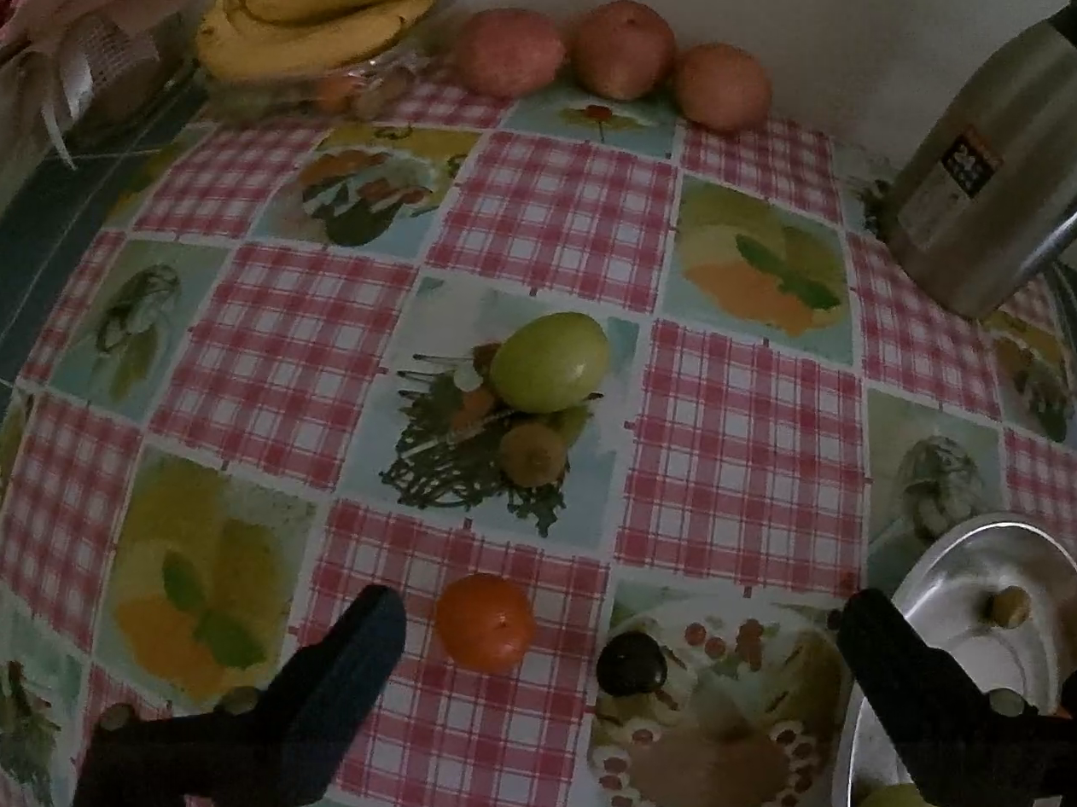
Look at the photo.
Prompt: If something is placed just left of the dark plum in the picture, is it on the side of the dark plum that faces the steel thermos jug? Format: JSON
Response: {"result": "no"}

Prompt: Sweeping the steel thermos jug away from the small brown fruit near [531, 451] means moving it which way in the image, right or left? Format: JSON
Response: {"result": "right"}

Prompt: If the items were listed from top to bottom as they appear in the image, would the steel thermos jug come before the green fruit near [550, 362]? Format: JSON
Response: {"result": "yes"}

